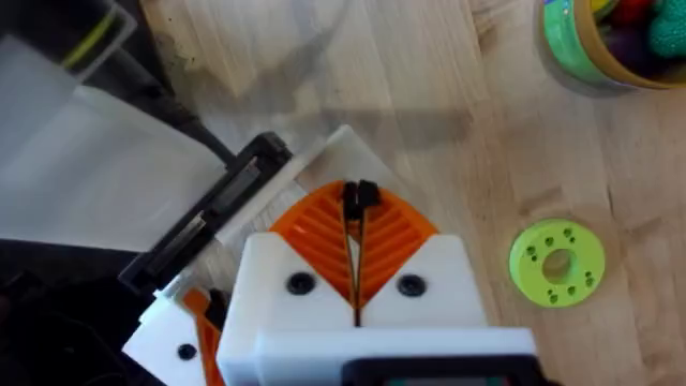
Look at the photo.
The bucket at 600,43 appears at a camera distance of 0.275 meters.
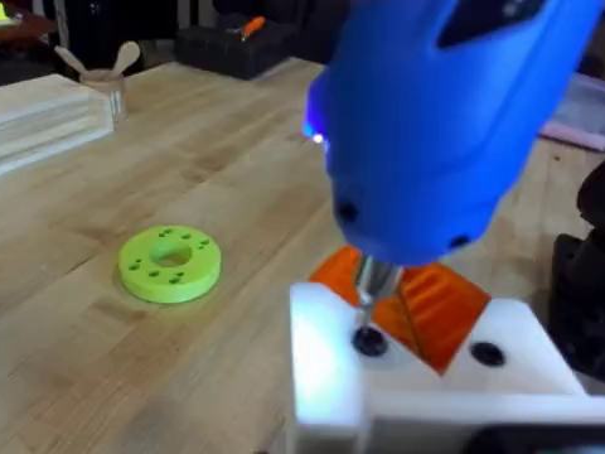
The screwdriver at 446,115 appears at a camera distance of 0.077 meters.
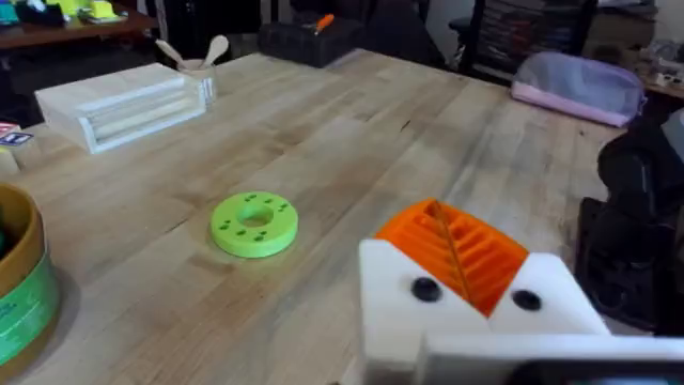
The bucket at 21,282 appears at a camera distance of 0.244 meters.
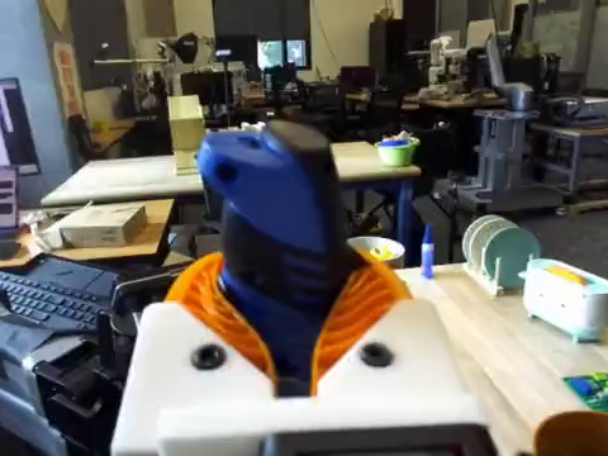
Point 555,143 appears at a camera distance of 4.218 meters.
